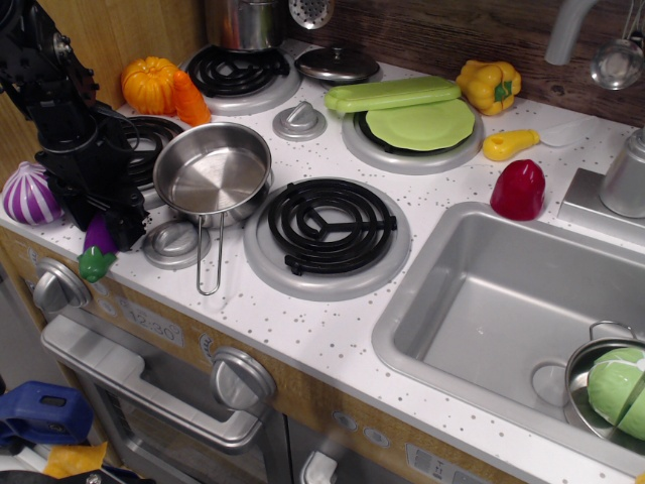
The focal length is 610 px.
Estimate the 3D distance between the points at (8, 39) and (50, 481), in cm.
21.5
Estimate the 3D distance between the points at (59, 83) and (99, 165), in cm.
6.6
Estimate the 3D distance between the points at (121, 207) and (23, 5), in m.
0.179
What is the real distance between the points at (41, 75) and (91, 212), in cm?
16.8
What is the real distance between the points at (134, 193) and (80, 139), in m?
0.053
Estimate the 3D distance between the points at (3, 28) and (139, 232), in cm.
22.6
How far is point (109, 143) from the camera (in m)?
0.445
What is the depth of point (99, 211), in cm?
51.8
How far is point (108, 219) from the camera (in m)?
0.458
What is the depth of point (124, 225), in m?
0.464
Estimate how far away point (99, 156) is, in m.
0.441
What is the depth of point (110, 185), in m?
0.453
